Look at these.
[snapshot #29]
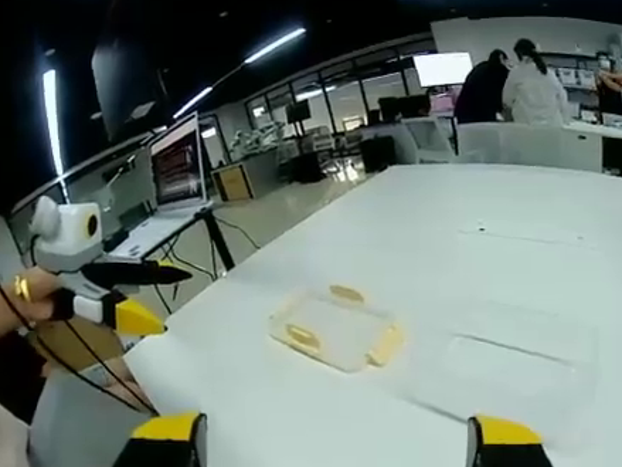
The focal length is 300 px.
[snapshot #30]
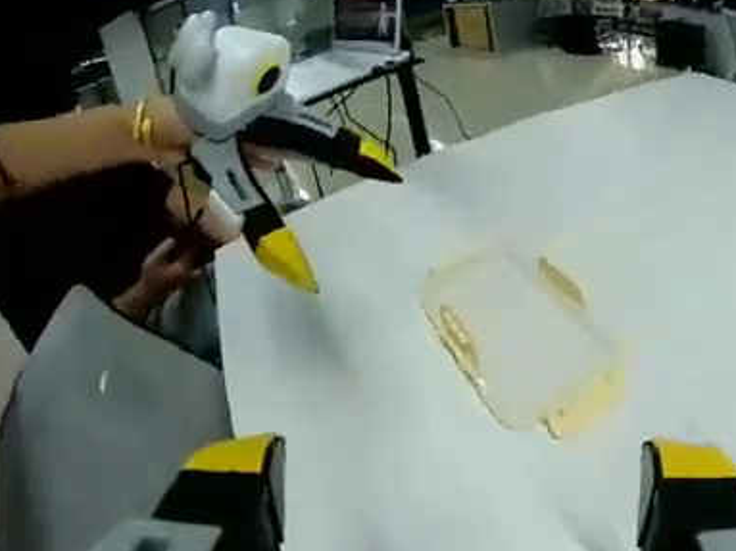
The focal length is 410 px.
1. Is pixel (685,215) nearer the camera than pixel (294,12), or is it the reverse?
pixel (685,215)
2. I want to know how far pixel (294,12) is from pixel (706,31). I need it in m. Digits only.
4.611
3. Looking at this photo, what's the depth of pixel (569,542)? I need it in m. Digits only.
0.177
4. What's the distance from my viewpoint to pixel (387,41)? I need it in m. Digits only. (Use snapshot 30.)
0.570
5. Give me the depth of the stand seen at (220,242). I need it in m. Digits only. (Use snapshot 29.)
0.932
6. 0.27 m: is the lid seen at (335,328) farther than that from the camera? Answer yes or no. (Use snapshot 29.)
Yes
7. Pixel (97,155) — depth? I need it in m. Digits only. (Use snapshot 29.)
4.231
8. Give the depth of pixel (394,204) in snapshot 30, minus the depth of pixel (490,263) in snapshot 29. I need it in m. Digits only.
0.095
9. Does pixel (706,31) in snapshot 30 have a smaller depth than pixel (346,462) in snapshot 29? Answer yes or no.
No
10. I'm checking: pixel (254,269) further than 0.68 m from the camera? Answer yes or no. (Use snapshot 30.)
No
